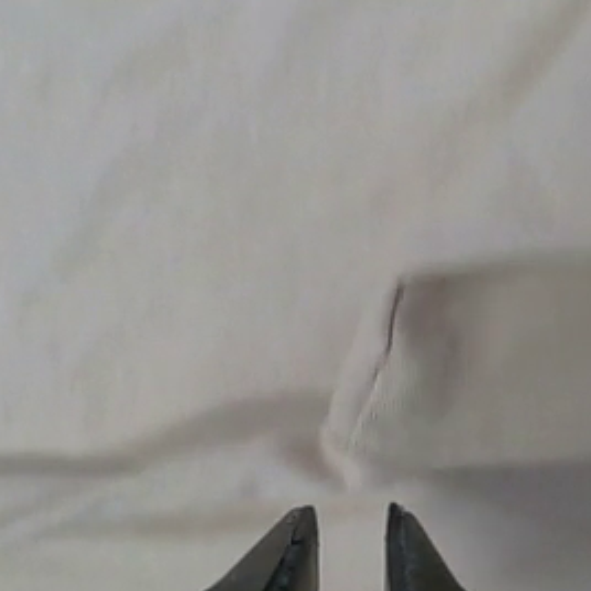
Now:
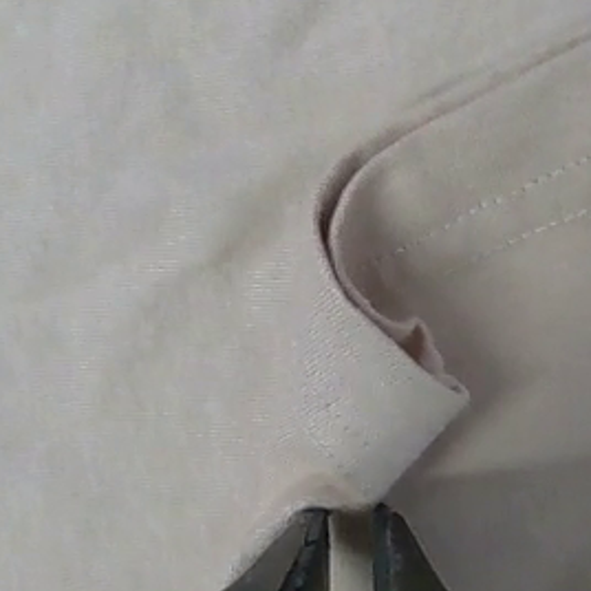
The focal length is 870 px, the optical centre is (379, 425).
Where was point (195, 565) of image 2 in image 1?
[352, 238]
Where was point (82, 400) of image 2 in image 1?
[256, 70]
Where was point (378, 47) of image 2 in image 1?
out of view
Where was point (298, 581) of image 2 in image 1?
on the gripper
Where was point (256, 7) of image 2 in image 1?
out of view
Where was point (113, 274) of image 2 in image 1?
out of view
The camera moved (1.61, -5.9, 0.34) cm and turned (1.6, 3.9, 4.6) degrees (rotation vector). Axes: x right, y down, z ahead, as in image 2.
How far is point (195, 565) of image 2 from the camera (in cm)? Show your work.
Match in image 1: (352, 238)
Lens distortion: small
Without the rotation = (352, 238) rotated by (-1.6, -3.9, -4.6) degrees = (279, 268)
Parallax in y = 268 - 565 = -297 px
Pixels from centre = 268 - 425 = -157 px
Depth = (focal length · move down - pixels from centre · move ahead) / parallax = (870 · (-5.9) - (-157) · 0.34) / (-297) = (-5133 - (-53.38)) / (-297) = -5079.62 / (-297) = 17.1 cm
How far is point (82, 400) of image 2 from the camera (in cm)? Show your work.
Match in image 1: (256, 70)
Lens distortion: small
Without the rotation = (256, 70) rotated by (-1.6, -3.9, -4.6) degrees = (169, 107)
Parallax in y = 107 - 400 = -293 px
Pixels from centre = 107 - 425 = -318 px
Depth = (focal length · move down - pixels from centre · move ahead) / parallax = (870 · (-5.9) - (-318) · 0.34) / (-293) = (-5133 - (-108.12)) / (-293) = -5024.88 / (-293) = 17.1 cm
